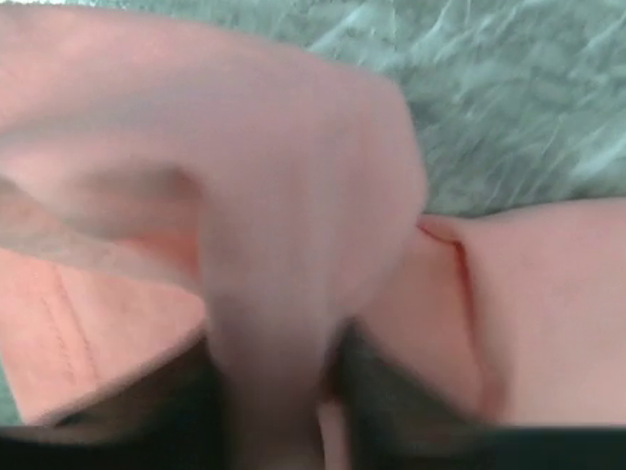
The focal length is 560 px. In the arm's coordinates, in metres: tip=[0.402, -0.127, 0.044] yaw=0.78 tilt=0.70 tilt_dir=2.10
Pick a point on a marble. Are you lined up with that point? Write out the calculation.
Marble: at (578, 49)
Going straight down, the gripper lands at: (288, 318)
Error right in the picture ~ 0.094 m
Error up in the picture ~ 0.075 m
Picture right, in the arm's axes = (cos(yaw), sin(yaw)) = (cos(0.78), sin(0.78)) = (0.711, 0.703)
Picture up, in the arm's axes = (-sin(yaw), cos(yaw)) = (-0.703, 0.711)
Move = error right * picture right + error up * picture up = 0.094 * (0.711, 0.703) + 0.075 * (-0.703, 0.711) = (0.014, 0.119) m
New position = tip + move = (0.402, -0.127) + (0.014, 0.119) = (0.416, -0.008) m
Length of the move = sqrt(0.014**2 + 0.119**2) = 0.120 m
Lined up (within 0.02 m)? 0.120 >= 0.02, so no
